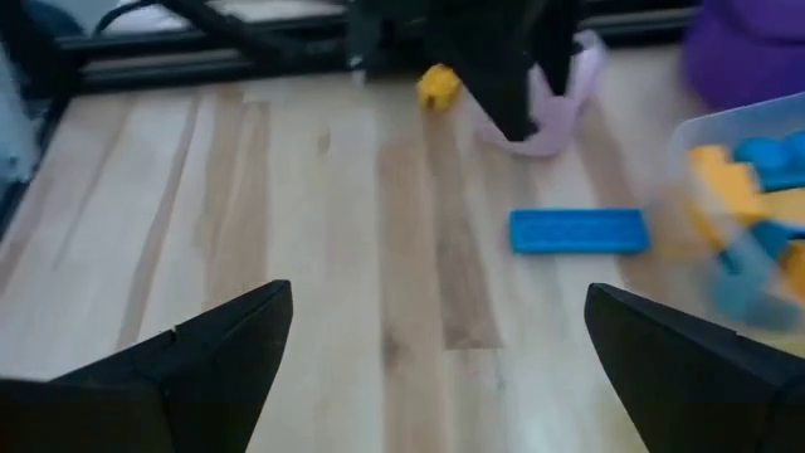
Let me know the length of the block near (546, 230). Round it.
Answer:
10 centimetres
what depth is the block near (546, 230) at
Round it.
Answer:
31 centimetres
